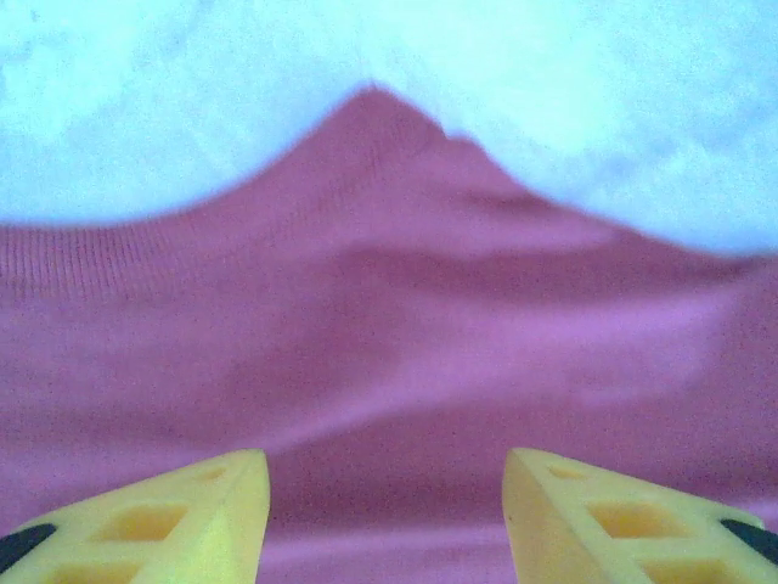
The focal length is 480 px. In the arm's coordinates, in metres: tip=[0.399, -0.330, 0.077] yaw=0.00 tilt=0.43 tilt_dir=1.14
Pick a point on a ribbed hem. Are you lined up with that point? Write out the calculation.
Ribbed hem: pixel (377, 130)
Spot straight below the gripper: (352, 400)
Error right in the picture ≈ 0.008 m
Error up in the picture ≈ 0.079 m
Picture right, in the arm's axes = (cos(yaw), sin(yaw)) = (cos(0.00), sin(0.00)) = (1.000, 0.000)
Picture up, in the arm's axes = (-sin(yaw), cos(yaw)) = (0.000, 1.000)
Move = error right · picture right + error up · picture up = 0.008 · (1.000, 0.000) + 0.079 · (0.000, 1.000) = (0.008, 0.079) m
Goal = tip + move = (0.399, -0.330) + (0.008, 0.079) = (0.407, -0.251) m
Distance to move = √(0.008² + 0.079²) = 0.079 m
Lined up (within 0.02 m)? 0.079 ≥ 0.02, so no
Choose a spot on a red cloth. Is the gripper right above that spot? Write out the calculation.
Red cloth: pixel (377, 315)
Spot straight below the gripper: (352, 400)
Error right in the picture ≈ 0.008 m
Error up in the picture ≈ 0.026 m
Picture right, in the arm's axes = (cos(yaw), sin(yaw)) = (cos(0.00), sin(0.00)) = (1.000, 0.000)
Picture up, in the arm's axes = (-sin(yaw), cos(yaw)) = (0.000, 1.000)
Move = error right · picture right + error up · picture up = 0.008 · (1.000, 0.000) + 0.026 · (0.000, 1.000) = (0.008, 0.026) m
Goal = tip + move = (0.399, -0.330) + (0.008, 0.026) = (0.407, -0.304) m
Distance to move = √(0.008² + 0.026²) = 0.027 m
Lined up (within 0.02 m)? 0.027 ≥ 0.02, so no
